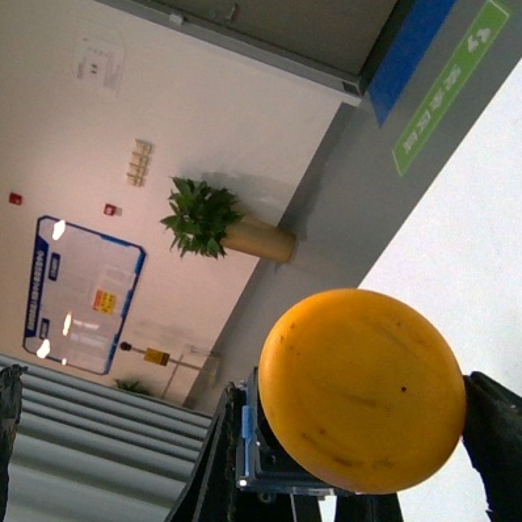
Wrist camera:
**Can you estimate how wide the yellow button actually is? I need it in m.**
0.036

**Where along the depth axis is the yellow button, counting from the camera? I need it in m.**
0.089

